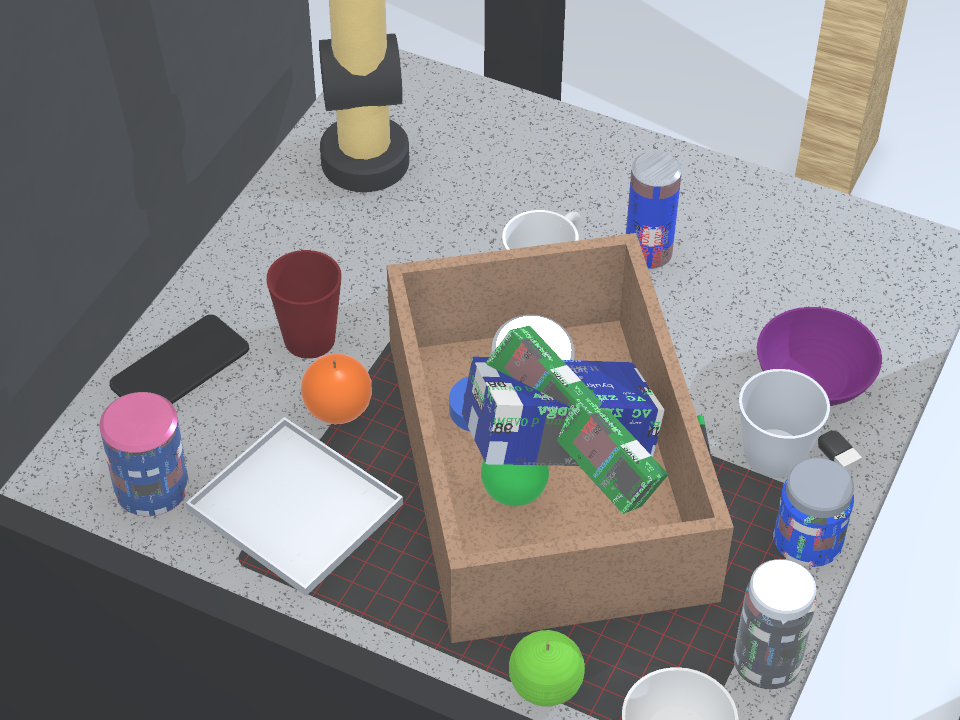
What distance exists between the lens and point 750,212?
220.8 centimetres

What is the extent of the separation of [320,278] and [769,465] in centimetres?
50.4

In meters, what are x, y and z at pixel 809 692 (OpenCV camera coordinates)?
(0.471, 0.475, 2.797)

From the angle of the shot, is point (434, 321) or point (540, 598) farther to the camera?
point (434, 321)

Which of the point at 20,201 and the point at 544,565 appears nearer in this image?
the point at 544,565

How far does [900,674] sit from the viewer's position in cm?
281.8

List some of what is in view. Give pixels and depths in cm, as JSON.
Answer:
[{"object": "tray", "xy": [295, 505], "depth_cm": 193.1}, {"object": "phone", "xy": [183, 361], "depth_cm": 204.7}]

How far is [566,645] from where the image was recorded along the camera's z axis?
5.775ft

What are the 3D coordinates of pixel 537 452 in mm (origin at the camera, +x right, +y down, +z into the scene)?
(55, 88, 1863)

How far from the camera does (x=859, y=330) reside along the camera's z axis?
204.4 centimetres

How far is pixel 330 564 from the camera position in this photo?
1874mm

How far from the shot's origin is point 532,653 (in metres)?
1.75

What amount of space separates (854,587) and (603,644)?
3.852 ft

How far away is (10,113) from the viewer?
6.208 feet

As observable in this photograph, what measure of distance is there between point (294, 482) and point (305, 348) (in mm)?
165

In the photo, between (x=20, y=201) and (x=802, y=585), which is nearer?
(x=802, y=585)

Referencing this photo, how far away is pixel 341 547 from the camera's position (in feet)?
6.23

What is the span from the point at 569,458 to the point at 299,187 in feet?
1.78
